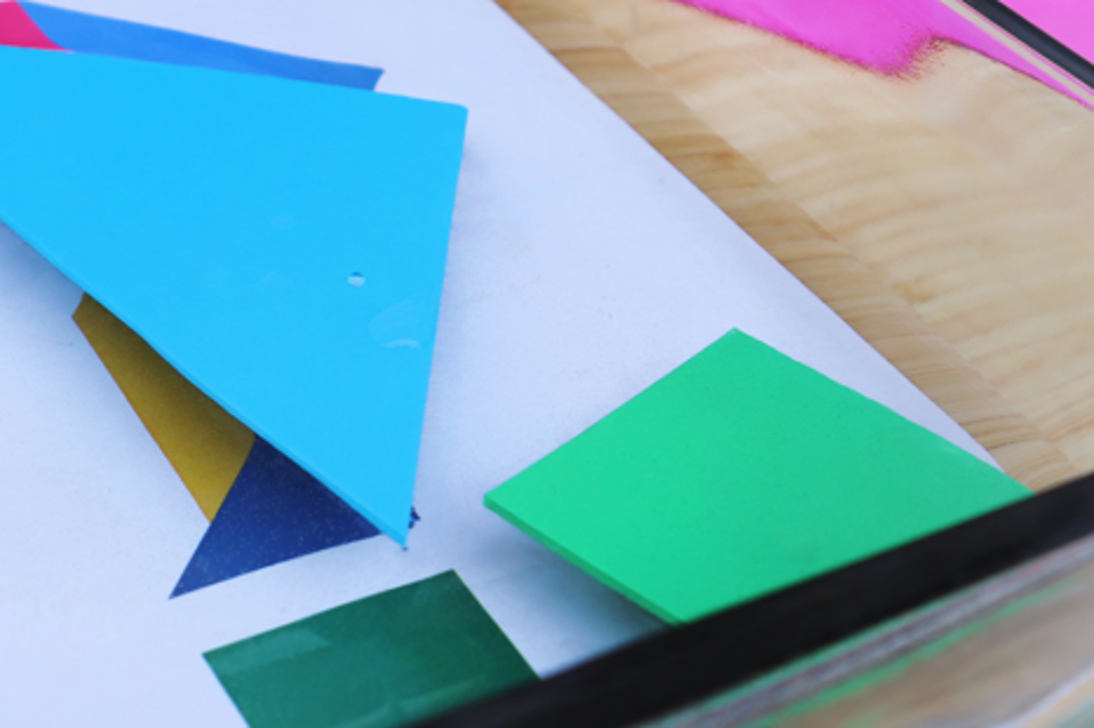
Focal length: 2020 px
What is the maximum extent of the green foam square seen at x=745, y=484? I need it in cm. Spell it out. eight centimetres
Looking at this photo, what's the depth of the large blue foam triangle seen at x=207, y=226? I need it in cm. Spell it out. thirty-four centimetres
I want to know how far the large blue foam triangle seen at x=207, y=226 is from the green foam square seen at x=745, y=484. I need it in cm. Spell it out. ten centimetres
